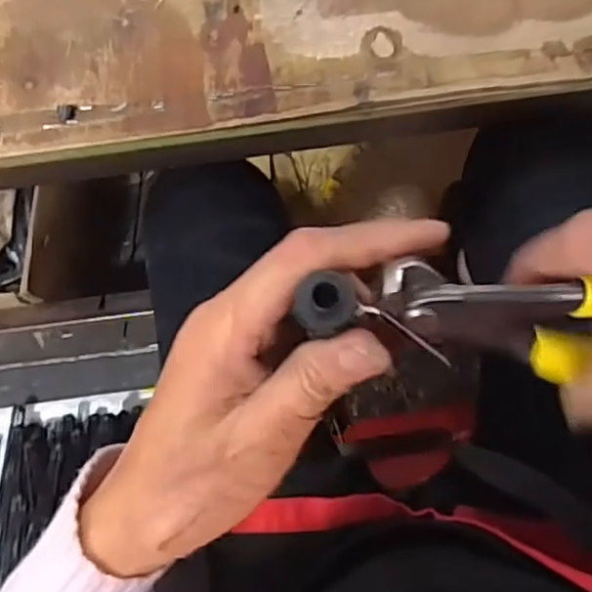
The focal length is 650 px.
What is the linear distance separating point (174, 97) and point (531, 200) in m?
0.250

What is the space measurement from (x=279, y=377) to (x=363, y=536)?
0.264 meters

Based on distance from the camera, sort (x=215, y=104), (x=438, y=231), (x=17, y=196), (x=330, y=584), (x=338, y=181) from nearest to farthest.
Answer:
(x=438, y=231)
(x=215, y=104)
(x=330, y=584)
(x=17, y=196)
(x=338, y=181)

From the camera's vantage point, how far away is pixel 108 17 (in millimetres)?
412

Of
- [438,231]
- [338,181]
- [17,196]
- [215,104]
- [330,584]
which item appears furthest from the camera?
[338,181]

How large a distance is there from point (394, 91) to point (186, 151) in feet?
0.520

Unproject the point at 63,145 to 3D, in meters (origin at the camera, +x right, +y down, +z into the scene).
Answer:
(-0.144, -0.094, 0.396)

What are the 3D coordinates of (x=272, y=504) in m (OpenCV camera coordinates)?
(-0.016, 0.137, 0.445)

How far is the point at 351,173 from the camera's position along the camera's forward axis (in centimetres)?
113.8

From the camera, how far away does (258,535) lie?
436 millimetres

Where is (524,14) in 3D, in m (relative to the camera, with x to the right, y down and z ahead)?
(0.145, -0.180, 0.398)

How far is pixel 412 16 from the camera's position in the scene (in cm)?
40.3

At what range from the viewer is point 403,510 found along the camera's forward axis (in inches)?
17.70

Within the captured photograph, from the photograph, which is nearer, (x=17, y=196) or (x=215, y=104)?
(x=215, y=104)

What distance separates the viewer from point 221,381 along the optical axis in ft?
0.709

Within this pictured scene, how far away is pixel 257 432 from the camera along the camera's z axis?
216 mm

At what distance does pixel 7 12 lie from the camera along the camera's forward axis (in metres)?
0.419

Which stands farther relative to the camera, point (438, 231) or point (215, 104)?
point (215, 104)

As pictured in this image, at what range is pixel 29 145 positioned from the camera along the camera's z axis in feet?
1.306

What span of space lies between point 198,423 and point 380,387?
883 millimetres

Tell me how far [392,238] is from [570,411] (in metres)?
0.077

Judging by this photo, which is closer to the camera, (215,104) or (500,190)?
(215,104)

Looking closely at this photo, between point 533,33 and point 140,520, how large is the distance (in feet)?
1.165
